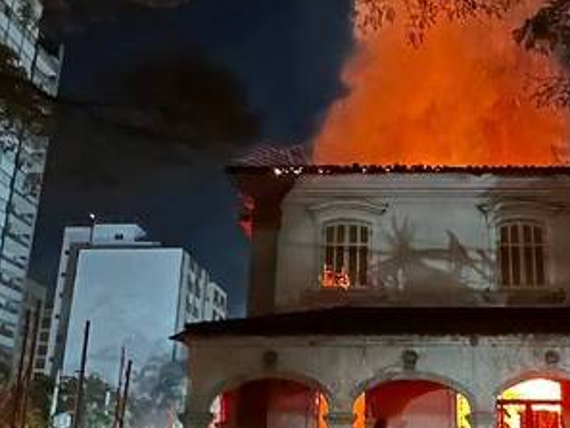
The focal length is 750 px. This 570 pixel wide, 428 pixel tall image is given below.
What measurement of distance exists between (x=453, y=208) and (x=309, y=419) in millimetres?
5971

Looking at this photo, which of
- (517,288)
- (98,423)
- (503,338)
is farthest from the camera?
(98,423)

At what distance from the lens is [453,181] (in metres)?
17.8

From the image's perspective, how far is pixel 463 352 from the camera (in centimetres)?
1447

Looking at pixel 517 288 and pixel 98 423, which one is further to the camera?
pixel 98 423

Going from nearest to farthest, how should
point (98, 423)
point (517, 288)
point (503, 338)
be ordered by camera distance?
point (503, 338) → point (517, 288) → point (98, 423)

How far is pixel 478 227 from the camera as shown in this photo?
1761 cm

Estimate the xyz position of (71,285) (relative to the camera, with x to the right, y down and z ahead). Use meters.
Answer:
(-18.69, 6.60, 73.69)

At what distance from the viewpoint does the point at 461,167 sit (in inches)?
692

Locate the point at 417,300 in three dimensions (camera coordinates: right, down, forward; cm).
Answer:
(323, 205, 1743)

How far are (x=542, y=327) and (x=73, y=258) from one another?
6465cm

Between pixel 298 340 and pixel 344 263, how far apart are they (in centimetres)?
330

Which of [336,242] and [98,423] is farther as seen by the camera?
[98,423]

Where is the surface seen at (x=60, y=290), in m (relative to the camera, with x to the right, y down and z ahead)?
(-20.85, 7.54, 78.07)

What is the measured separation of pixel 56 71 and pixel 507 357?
49.8 meters

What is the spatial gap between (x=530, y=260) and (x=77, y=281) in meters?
60.2

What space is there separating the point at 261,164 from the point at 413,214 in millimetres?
3855

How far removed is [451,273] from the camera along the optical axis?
17.4 meters

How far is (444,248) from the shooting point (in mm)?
17625

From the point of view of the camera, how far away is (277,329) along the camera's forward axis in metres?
15.4

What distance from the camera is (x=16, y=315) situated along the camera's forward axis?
70.5 metres

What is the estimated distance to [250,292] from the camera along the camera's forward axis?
59.2 feet

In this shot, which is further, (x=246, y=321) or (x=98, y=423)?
(x=98, y=423)
